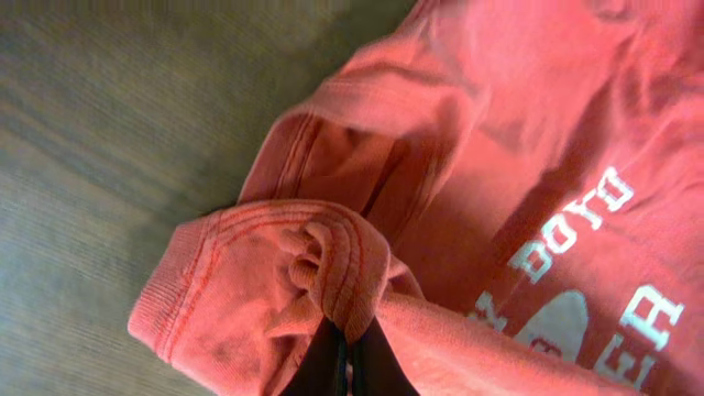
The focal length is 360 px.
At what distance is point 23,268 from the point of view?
14.6 centimetres

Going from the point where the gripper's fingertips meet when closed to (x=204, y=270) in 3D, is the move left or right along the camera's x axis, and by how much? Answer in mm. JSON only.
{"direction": "left", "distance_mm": 64}

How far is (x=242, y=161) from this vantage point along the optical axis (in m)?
0.165

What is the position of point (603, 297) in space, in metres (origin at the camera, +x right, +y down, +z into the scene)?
(0.168, 0.066, 0.238)

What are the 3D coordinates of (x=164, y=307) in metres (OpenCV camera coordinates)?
(-0.081, 0.047, 0.152)

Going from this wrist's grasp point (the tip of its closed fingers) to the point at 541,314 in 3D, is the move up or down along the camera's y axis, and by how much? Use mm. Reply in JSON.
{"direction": "down", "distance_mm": 39}

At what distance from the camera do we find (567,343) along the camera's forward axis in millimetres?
233

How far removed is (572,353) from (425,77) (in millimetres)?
206

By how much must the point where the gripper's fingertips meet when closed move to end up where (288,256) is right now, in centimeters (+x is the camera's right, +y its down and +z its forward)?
(-2.8, -0.8, 6.6)

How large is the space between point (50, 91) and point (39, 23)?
26mm

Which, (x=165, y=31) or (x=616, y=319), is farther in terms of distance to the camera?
(x=616, y=319)

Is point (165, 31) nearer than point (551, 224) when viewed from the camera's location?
Yes

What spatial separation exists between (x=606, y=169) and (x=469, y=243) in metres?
0.104

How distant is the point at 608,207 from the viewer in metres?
0.227

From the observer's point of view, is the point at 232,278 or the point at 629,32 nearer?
the point at 232,278

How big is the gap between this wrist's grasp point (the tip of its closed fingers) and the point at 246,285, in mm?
80

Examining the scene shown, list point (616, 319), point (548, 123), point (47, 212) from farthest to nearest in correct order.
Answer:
1. point (616, 319)
2. point (548, 123)
3. point (47, 212)

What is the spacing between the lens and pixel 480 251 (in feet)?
0.682

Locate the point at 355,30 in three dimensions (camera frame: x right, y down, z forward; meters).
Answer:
(0.001, -0.082, 0.173)

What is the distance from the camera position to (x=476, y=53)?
0.183 meters

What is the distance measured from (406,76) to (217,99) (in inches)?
3.44

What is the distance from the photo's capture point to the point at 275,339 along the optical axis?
165 mm

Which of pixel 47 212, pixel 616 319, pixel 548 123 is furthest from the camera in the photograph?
pixel 616 319

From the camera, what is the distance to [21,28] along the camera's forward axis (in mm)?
138

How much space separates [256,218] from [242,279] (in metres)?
0.029

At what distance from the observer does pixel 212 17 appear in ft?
0.511

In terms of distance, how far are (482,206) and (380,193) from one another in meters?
0.064
